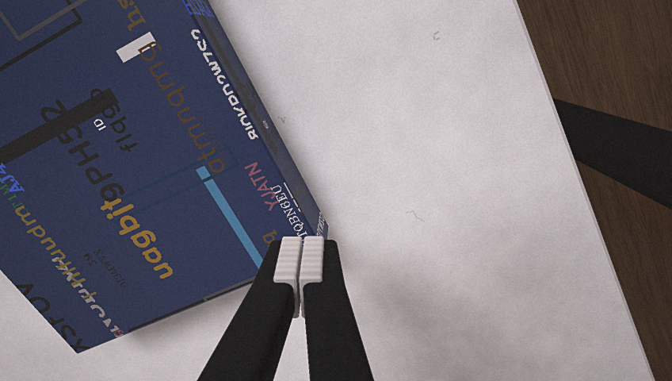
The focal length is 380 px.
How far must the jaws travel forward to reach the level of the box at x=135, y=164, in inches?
1.3 in
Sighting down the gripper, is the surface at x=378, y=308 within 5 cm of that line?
no
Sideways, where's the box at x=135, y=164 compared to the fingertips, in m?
0.061 m left
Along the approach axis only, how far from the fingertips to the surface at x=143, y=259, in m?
0.030 m
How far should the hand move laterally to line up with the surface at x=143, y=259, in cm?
6.5 cm left
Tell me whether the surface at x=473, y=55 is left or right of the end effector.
right
